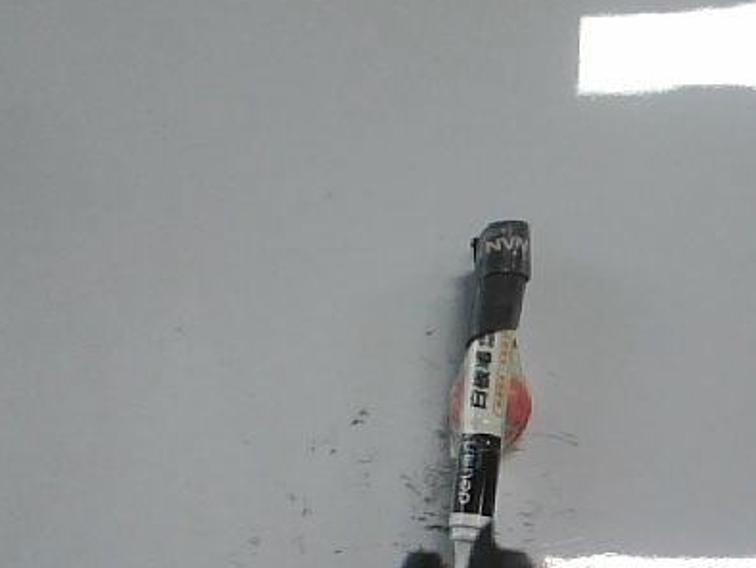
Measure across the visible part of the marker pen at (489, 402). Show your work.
Actual size ≈ 1.5 cm
Edge pixels: (461, 399), (507, 404)
Size in the image = √((507 - 461)² + (404 - 399)²) = 46 px
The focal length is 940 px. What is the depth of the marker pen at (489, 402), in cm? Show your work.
Depth = focal length · actual size / size in the image = 940 · 1.5 / 46 = 30.7 cm
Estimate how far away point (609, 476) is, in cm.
34.5
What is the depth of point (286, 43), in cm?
38.7
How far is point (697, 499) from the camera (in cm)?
34.3
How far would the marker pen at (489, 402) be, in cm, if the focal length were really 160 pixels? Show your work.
Depth = focal length · actual size / size in the image = 160 · 1.5 / 46 = 5.2 cm
